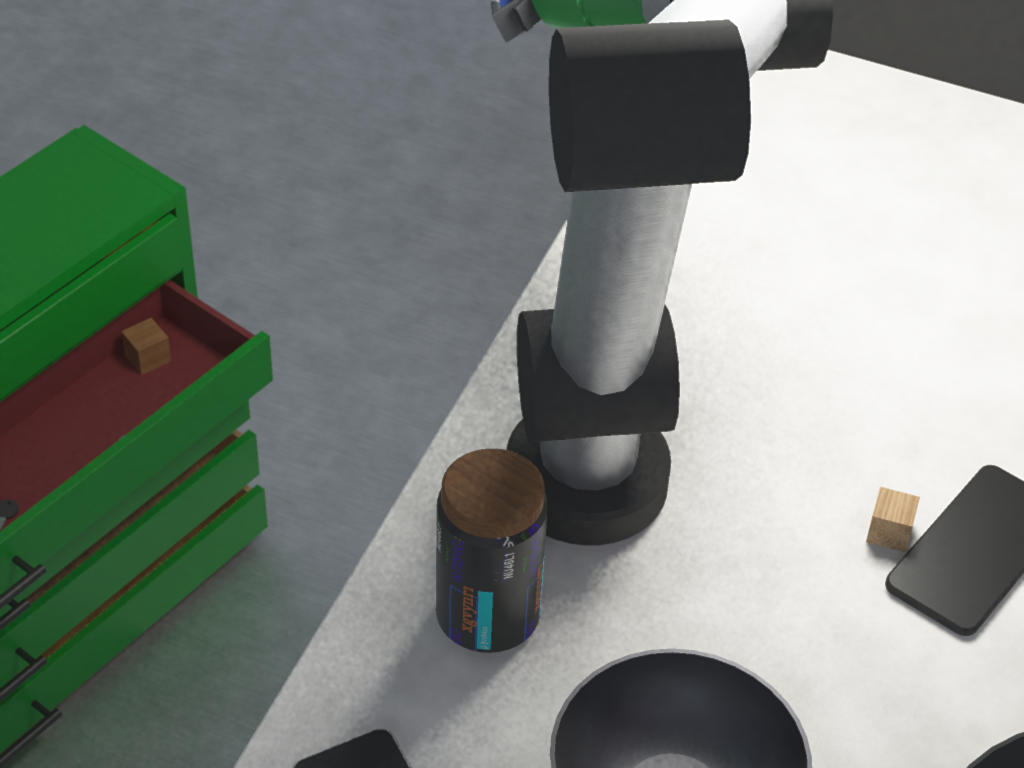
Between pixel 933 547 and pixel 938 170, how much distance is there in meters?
0.42

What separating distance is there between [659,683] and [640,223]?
0.33 metres

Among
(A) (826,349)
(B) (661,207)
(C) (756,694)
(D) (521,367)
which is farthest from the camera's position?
(A) (826,349)

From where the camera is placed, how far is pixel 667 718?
4.411 feet

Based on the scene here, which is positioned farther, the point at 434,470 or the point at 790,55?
the point at 434,470

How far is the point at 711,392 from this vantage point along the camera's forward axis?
1562 mm

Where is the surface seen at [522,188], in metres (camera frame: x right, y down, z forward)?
(0.015, -0.282, 2.962)

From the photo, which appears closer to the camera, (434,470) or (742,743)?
(742,743)

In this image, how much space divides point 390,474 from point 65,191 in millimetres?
592

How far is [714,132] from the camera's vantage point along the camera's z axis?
3.668 ft

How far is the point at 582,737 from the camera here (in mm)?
1318

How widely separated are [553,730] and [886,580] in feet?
0.95

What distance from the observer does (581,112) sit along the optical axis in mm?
1105

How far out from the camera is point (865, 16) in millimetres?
1816

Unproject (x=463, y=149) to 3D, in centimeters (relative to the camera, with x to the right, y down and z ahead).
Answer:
(-7.1, -34.4, 301.7)

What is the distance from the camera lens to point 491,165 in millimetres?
2994

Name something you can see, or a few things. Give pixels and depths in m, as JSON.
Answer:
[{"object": "jar", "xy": [490, 550], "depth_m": 1.303}, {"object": "phone", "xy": [966, 554], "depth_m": 1.451}]

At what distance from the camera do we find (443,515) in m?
1.32
